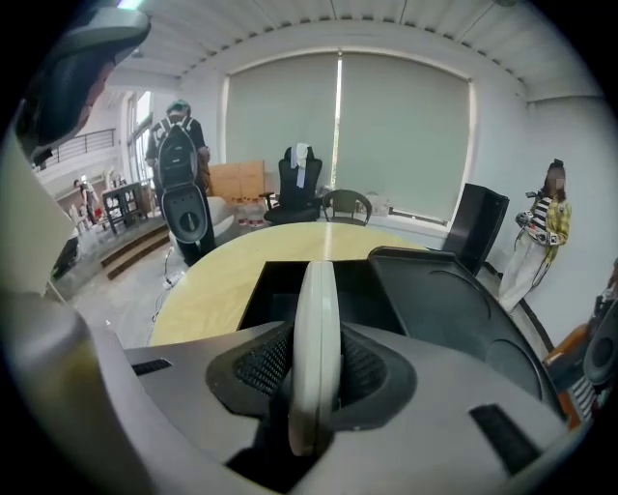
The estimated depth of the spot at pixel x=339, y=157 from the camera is 1.9 m.
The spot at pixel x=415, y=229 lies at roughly 1.9 m from the camera.
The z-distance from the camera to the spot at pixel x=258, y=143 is 2.0 m.
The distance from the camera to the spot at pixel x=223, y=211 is 2.0 m.
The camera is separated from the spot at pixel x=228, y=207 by 2.0 m.
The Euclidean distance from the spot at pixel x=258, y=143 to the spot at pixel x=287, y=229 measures 2.5 m.
